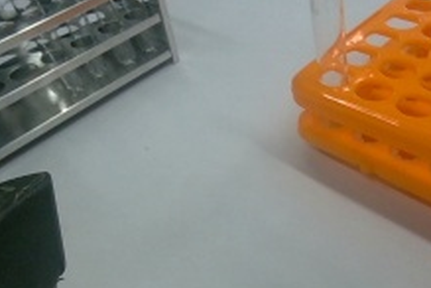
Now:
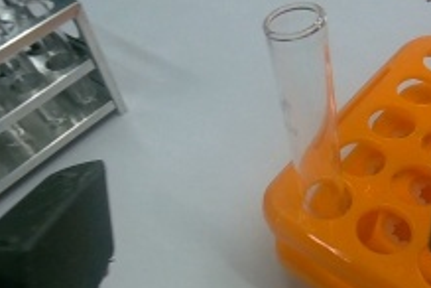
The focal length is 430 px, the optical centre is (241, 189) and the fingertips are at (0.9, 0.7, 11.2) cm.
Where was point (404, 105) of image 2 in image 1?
[391, 30]
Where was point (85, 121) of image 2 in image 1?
[146, 65]
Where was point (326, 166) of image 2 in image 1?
[337, 62]
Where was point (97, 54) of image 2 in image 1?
[163, 10]
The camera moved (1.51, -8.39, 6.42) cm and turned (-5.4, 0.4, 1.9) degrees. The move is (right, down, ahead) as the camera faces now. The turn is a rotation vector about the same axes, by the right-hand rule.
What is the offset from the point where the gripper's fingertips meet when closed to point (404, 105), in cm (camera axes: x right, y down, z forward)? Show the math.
Same point in image 1: (391, 30)
Lens distortion: small
Corrected for the turn = (391, 30) rotated by (5.4, -0.4, -1.9) degrees = (388, -23)
Parallax in y = -23 - 105 = -128 px
Pixels from centre = -23 - 189 = -212 px
Depth = (focal length * move down - pixels from centre * move ahead) / parallax = (430 * (-8.39) - (-212) * 6.42) / (-128) = (-3607.7 - (-1361.04)) / (-128) = -2246.66 / (-128) = 17.6 cm
Right of the camera = (x - centre x) * depth / focal length = (404 - 241) * 17.6 / 430 = 6.7 cm
Down from the camera = (y - centre y) * depth / focal length = (105 - 189) * 17.6 / 430 = -3.4 cm
Offset = (right, down, depth) - fingertips = (6.7, -3.4, 17.6) - (0.9, 0.7, 11.2) = (5.8, -4.1, 6.4) cm
If I closed now, would that point be between the fingertips? no
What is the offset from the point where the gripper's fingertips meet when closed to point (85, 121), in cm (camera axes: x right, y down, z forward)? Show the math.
Same point in image 1: (146, 65)
Lens distortion: small
Corrected for the turn = (146, 65) rotated by (5.4, -0.4, -1.9) degrees = (135, 23)
Parallax in y = 23 - 121 = -98 px
Pixels from centre = 23 - 189 = -166 px
Depth = (focal length * move down - pixels from centre * move ahead) / parallax = (430 * (-8.39) - (-166) * 6.42) / (-98) = (-3607.7 - (-1065.72)) / (-98) = -2541.98 / (-98) = 25.9 cm
Right of the camera = (x - centre x) * depth / focal length = (85 - 241) * 25.9 / 430 = -9.4 cm
Down from the camera = (y - centre y) * depth / focal length = (121 - 189) * 25.9 / 430 = -4.1 cm
Offset = (right, down, depth) - fingertips = (-9.4, -4.1, 25.9) - (0.9, 0.7, 11.2) = (-10.3, -4.8, 14.7) cm
If I closed now, would that point be between the fingertips? no
